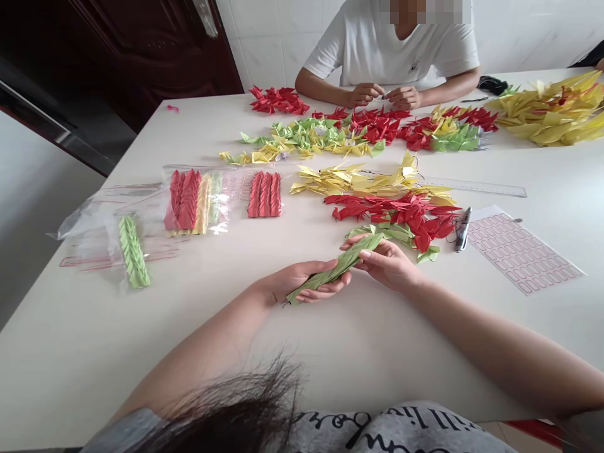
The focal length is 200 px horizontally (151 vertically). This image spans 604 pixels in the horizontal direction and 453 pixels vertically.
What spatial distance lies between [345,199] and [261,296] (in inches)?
11.03

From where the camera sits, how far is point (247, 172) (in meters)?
0.507

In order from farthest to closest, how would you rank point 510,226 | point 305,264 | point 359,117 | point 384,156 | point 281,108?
point 281,108
point 359,117
point 384,156
point 510,226
point 305,264

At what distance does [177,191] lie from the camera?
40.8 cm

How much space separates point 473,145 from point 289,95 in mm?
653

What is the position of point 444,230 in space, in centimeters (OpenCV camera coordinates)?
(26.4, 0.9, 36.5)

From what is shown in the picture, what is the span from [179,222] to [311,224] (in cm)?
25.1

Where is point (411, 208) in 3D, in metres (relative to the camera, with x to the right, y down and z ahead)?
(0.206, -0.045, 0.371)

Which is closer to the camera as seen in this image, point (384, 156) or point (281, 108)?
point (384, 156)

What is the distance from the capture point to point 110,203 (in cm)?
45.9

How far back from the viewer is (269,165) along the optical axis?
0.519 m

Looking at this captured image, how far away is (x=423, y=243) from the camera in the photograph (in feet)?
1.098

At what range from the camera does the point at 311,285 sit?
0.280 metres

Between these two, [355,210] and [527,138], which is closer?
[355,210]

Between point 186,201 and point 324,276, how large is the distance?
323 millimetres

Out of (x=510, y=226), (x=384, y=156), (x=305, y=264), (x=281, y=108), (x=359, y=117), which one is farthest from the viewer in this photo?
(x=281, y=108)

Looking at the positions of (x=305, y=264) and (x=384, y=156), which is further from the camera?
(x=384, y=156)

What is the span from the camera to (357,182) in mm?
441

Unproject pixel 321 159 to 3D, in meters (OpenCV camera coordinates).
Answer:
(0.054, -0.236, 0.532)

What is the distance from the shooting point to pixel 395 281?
0.282 metres

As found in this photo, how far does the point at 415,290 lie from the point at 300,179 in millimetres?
367

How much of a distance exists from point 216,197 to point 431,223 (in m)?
0.426

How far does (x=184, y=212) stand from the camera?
383 millimetres
